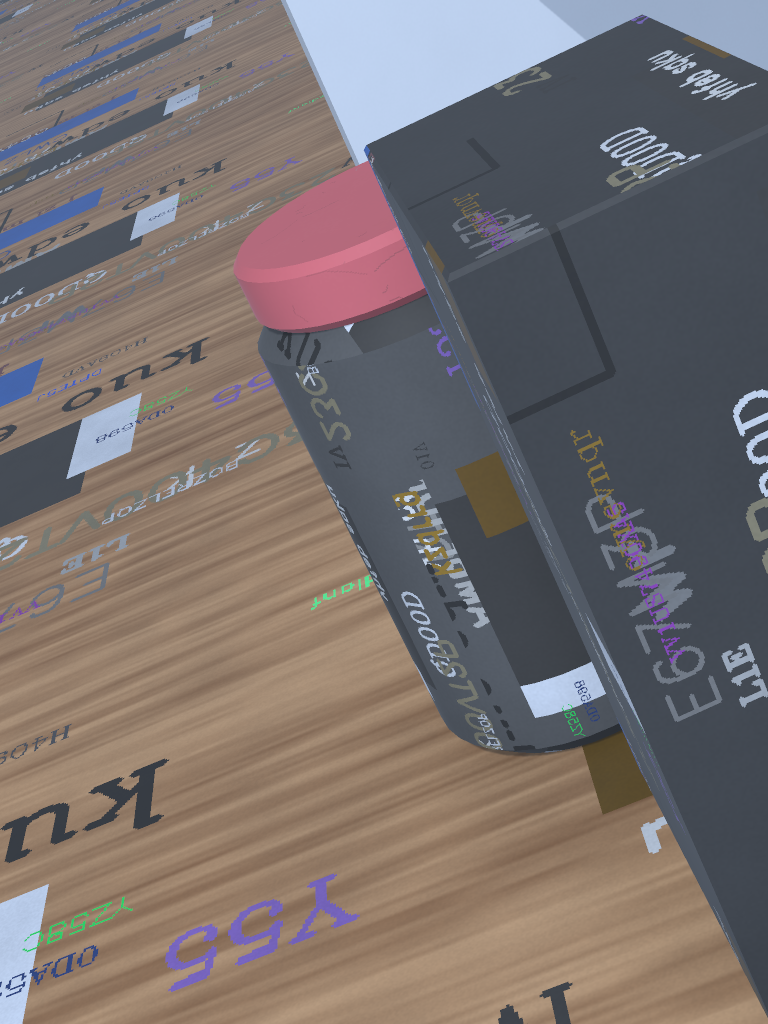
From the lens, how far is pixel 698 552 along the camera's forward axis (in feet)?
0.811

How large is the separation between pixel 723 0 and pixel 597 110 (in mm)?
348

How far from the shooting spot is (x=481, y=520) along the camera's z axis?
0.354 m

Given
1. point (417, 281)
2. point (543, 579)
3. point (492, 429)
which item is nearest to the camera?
point (492, 429)

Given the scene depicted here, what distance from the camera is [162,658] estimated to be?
1.685ft

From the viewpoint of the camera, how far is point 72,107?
5.086 feet

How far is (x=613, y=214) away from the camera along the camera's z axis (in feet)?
0.740

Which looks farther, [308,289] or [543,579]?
[543,579]

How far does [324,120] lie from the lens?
1061 mm

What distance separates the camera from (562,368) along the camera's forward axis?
9.18 inches

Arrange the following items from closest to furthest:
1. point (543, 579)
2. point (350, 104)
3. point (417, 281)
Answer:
point (417, 281)
point (543, 579)
point (350, 104)

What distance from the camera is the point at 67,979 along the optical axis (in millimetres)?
392

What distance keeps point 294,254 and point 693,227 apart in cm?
13.2

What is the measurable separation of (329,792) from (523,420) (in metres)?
0.198

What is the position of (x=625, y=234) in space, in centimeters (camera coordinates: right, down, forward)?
(3.2, -3.7, 22.7)

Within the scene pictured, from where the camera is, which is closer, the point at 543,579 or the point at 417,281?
the point at 417,281

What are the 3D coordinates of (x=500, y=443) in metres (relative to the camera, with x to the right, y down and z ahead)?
(0.021, -0.012, 0.302)

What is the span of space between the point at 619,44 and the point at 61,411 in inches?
20.21

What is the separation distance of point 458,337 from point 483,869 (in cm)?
13.9

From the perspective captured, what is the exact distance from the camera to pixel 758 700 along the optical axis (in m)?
0.259

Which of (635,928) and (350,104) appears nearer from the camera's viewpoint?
(635,928)

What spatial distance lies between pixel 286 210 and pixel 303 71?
35.02 inches

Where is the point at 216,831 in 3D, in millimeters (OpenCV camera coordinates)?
(-41, 79, 419)
